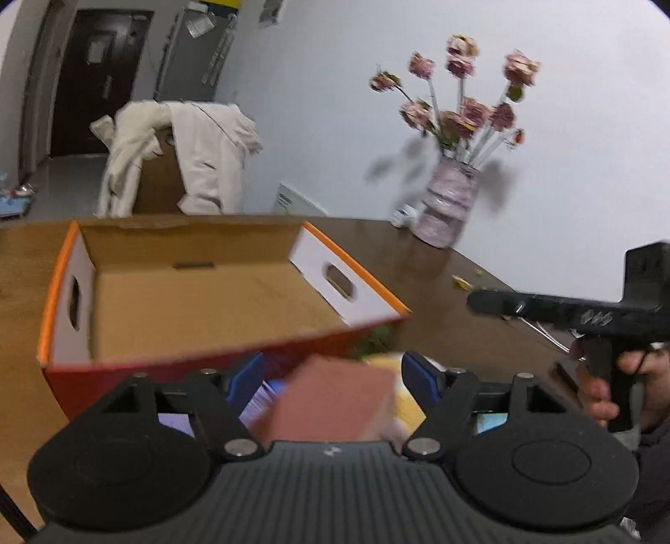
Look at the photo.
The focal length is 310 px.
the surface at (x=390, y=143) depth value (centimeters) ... 100.5
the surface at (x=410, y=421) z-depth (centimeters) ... 21.3
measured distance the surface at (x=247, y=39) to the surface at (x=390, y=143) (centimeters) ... 186.0
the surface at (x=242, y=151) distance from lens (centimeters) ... 98.0
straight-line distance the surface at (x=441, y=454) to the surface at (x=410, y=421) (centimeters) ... 17.4
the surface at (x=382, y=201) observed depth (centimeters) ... 106.6
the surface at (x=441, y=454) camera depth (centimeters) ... 5.7
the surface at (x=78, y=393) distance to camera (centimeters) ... 14.3
